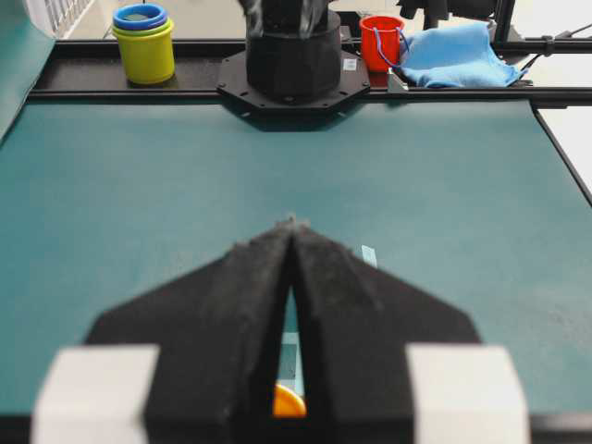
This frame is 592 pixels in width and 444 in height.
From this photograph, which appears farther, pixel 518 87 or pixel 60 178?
pixel 518 87

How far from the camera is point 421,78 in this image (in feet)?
2.918

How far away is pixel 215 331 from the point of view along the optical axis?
6.9 centimetres

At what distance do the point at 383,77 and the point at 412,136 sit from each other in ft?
0.607

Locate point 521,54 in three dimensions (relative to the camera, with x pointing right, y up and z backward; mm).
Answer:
(403, 281, -1001)

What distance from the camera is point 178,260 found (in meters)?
0.574

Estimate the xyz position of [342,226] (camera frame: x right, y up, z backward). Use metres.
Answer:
(0.060, -0.008, -0.620)

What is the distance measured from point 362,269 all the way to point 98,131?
735 millimetres

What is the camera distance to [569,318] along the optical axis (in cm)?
52.3

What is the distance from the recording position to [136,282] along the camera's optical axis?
0.547 m

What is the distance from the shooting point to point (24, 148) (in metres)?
0.734

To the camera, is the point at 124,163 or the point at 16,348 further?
the point at 124,163

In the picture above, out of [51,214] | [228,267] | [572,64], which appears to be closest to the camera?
[228,267]

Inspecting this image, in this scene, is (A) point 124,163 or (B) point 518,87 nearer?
(A) point 124,163

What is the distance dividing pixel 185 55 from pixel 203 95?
0.169 m

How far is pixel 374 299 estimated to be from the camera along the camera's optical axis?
3.06 inches

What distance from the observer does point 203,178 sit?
0.688 meters

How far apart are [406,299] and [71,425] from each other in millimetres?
44

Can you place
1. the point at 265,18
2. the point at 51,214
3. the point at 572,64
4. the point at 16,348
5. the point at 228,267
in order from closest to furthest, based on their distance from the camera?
the point at 228,267 < the point at 16,348 < the point at 51,214 < the point at 265,18 < the point at 572,64

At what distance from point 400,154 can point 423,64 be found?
0.258 metres

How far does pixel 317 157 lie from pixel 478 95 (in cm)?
29.3

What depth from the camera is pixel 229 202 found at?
652mm

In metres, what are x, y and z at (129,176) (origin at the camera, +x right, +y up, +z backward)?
(-0.183, 0.050, -0.690)
